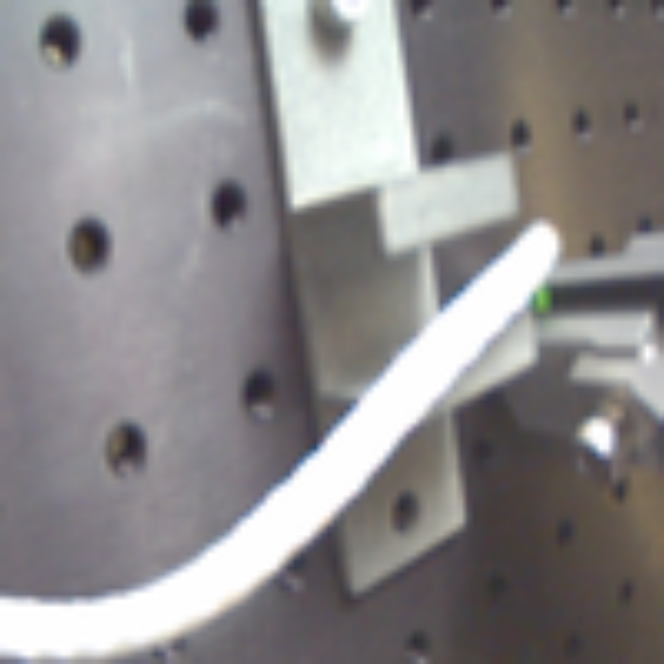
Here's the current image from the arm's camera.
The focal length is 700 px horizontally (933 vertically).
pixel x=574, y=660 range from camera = 172 mm
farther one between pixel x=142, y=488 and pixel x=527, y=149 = pixel x=527, y=149
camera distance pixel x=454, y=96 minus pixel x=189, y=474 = 32 mm
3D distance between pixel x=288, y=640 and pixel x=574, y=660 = 90 mm
